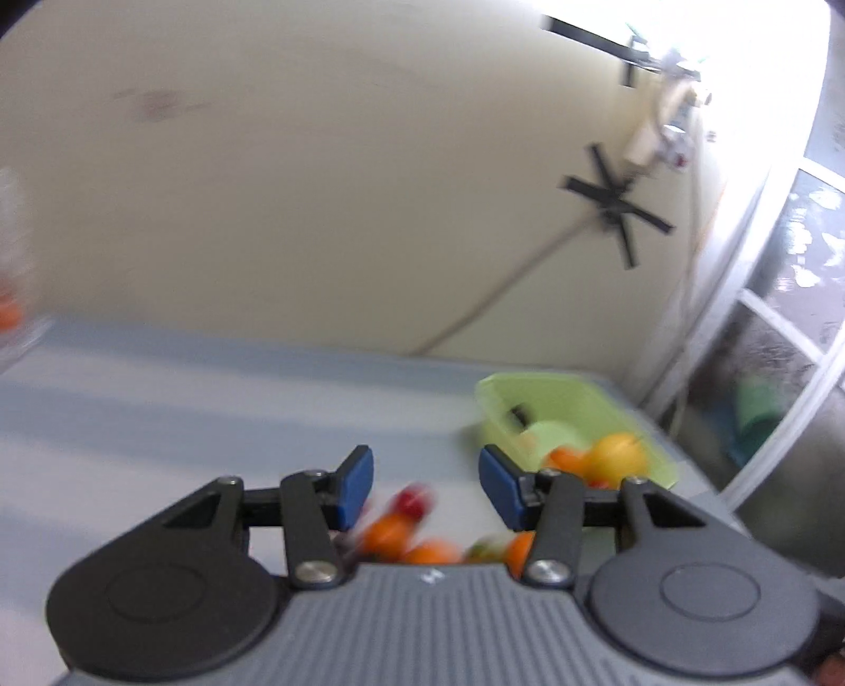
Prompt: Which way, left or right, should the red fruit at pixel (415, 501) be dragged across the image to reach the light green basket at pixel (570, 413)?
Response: right

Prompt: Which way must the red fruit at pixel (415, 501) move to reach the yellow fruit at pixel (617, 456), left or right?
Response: right

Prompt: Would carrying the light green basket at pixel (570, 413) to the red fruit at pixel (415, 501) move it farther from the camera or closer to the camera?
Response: closer

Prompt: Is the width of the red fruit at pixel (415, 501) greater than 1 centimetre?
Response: yes

